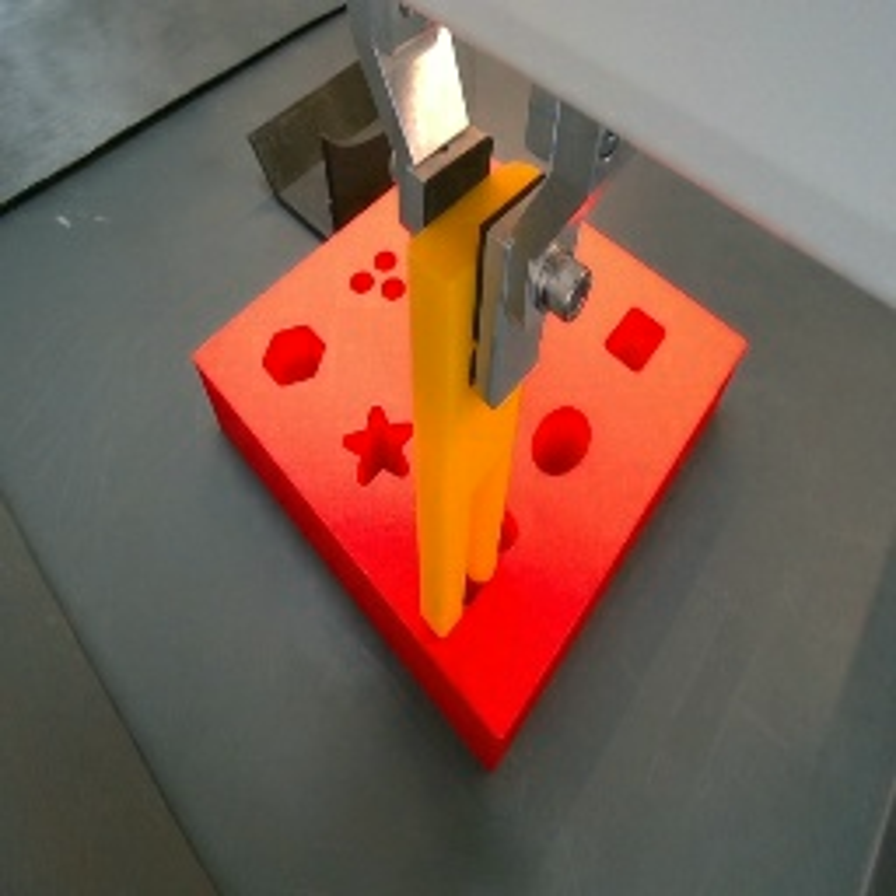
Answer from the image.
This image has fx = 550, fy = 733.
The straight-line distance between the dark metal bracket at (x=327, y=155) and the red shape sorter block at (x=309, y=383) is 0.140 m.
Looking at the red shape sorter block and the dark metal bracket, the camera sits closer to the red shape sorter block.
